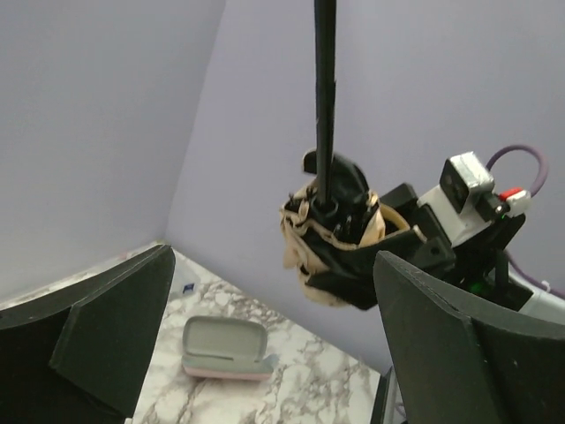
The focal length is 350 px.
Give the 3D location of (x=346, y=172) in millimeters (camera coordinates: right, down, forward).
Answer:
(43, -30, 243)

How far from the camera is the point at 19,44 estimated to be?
1.619ft

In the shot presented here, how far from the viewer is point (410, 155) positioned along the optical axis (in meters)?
0.750

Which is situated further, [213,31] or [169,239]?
[169,239]

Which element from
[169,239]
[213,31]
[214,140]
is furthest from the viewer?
[169,239]

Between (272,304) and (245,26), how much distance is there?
2.377 feet

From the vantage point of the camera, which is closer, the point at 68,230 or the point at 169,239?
the point at 68,230

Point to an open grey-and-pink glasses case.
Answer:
[225, 349]

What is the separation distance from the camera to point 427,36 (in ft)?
2.260

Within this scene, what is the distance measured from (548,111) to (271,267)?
698 mm

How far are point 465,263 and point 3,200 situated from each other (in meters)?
0.704

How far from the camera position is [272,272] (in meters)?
0.949

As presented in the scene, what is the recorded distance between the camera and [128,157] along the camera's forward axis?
781 mm

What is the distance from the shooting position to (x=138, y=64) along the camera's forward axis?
689mm

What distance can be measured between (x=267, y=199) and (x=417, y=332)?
822mm

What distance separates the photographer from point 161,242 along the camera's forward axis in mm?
1055

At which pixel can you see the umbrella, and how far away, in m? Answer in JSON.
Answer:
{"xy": [340, 243], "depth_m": 0.261}

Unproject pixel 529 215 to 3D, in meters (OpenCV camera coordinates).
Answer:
(0.494, -0.002, 0.691)

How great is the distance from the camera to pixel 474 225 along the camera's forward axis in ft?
0.993
